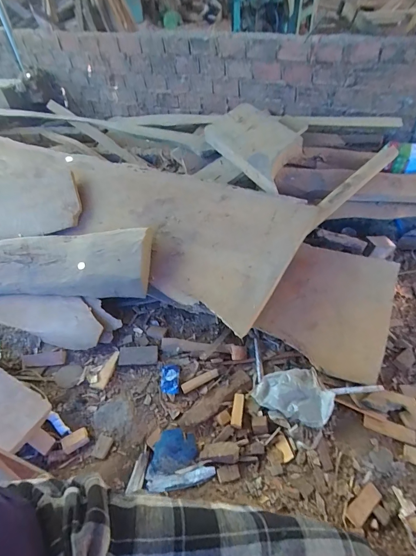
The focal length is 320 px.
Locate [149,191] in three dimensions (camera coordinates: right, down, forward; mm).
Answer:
(-283, -416, 1546)

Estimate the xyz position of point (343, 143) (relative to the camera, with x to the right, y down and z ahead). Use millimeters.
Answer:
(777, -770, 1848)

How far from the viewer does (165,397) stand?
109.5 cm

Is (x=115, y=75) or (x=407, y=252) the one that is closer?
(x=407, y=252)

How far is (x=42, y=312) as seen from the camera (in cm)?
136.0

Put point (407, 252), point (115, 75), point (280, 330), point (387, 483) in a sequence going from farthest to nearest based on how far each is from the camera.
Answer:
point (115, 75) > point (407, 252) > point (280, 330) > point (387, 483)

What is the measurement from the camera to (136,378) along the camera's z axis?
1.16m

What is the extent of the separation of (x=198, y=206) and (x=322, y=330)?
2.423 ft

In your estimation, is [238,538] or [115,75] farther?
[115,75]

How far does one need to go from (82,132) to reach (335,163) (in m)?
1.69

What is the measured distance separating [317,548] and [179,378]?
809 millimetres

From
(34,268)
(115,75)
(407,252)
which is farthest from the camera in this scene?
(115,75)

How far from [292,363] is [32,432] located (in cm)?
90.8

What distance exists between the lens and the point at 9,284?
1377mm

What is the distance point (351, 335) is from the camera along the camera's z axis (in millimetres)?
1138

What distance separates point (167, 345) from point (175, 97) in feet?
5.78

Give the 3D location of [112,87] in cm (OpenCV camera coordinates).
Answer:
(-69.7, -138.4, 231.4)

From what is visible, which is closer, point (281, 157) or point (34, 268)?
point (34, 268)

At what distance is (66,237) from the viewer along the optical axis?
1.43 m

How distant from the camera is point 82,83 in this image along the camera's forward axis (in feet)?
7.74

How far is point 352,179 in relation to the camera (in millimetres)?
1453

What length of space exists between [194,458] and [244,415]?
0.658 ft

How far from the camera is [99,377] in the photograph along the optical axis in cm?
117.3
